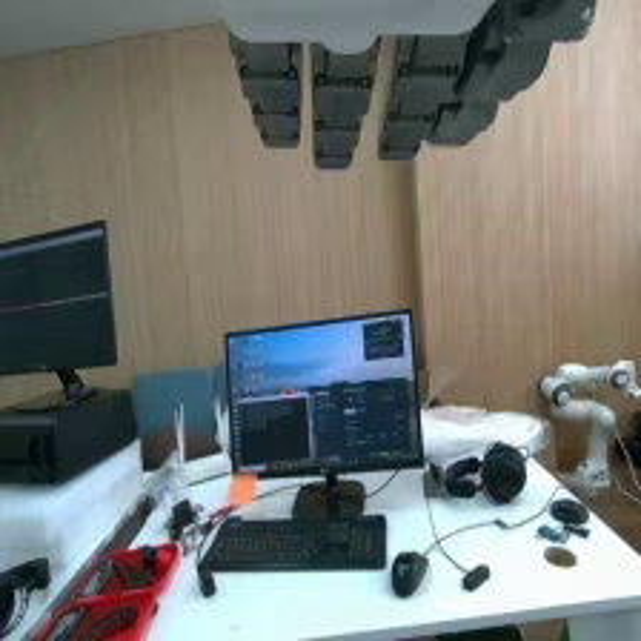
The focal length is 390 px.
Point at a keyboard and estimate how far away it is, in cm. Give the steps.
Location: (284, 545)
Endpoints: (212, 546), (384, 542)
Apparent span = sqrt((384 - 212)^2 + (546 - 542)^2) = 172 px
Physical span ≈ 42.9 cm
Depth = focal length * physical span / apparent span = 390 * 42.9 / 172 = 97.3 cm
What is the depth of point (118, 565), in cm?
95.3
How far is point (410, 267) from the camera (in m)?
2.840
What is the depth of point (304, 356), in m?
1.122
